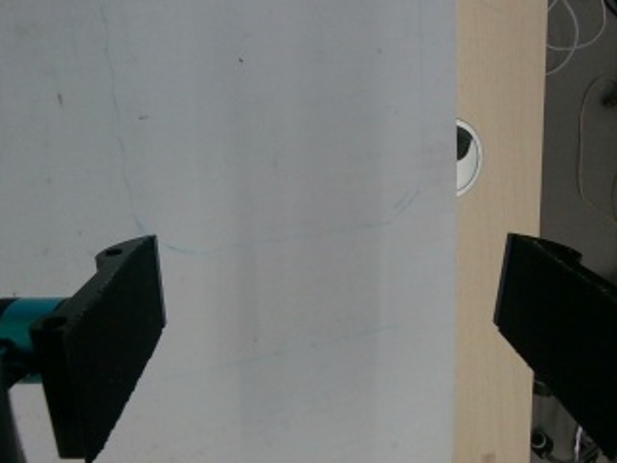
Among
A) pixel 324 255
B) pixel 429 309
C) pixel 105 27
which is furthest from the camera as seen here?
pixel 429 309

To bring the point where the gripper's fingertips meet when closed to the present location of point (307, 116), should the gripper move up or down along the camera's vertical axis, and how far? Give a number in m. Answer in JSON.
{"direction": "up", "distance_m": 0.073}

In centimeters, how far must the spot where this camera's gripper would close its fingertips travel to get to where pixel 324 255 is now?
14.9

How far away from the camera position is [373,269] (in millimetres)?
275

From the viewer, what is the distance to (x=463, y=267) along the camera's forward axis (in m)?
0.328

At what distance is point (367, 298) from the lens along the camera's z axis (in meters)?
0.277

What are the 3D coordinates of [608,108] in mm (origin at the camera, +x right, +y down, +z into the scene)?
(869, -356, 1260)

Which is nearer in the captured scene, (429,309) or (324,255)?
(324,255)

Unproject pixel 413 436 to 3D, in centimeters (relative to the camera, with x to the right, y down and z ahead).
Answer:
(7.7, 15.1, 31.2)

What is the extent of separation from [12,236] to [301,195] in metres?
0.154

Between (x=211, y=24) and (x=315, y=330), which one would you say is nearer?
(x=211, y=24)

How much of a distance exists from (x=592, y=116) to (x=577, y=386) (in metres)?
1.436

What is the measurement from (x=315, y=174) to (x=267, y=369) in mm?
125

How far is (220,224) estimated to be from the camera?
0.236m

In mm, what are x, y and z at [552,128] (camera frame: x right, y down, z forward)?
(679, -288, 1204)

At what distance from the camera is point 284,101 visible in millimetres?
236

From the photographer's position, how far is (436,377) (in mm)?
309

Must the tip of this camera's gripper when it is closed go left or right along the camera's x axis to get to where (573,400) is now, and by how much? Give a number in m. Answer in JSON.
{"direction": "right", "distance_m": 0.049}

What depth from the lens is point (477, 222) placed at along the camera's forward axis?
324 mm

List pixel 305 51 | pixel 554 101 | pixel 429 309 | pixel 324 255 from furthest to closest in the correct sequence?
pixel 554 101 → pixel 429 309 → pixel 324 255 → pixel 305 51

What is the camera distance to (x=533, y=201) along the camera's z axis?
1.110 feet

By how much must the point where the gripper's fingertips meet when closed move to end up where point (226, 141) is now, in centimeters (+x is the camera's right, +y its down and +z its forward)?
(-4.8, -5.6, 11.7)

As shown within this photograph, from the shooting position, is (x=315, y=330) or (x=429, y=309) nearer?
(x=315, y=330)

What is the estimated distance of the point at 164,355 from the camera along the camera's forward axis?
0.239 m

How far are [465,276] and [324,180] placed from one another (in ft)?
0.493

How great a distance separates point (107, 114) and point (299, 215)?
118 mm

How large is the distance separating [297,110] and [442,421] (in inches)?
9.82
